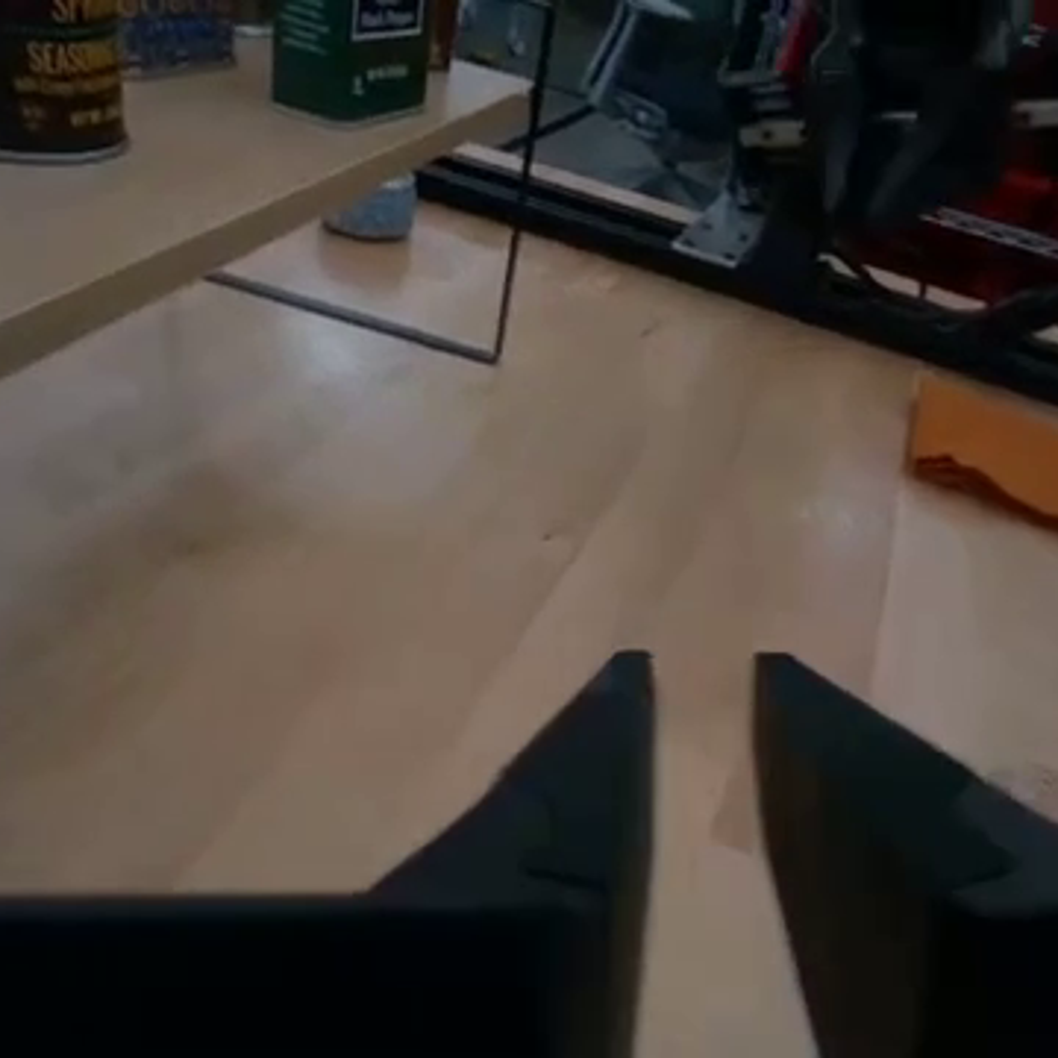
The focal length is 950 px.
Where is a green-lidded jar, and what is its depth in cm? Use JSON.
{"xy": [348, 42], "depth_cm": 30.1}
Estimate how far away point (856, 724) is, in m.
0.09
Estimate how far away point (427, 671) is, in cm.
32.0
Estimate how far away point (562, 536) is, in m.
0.40
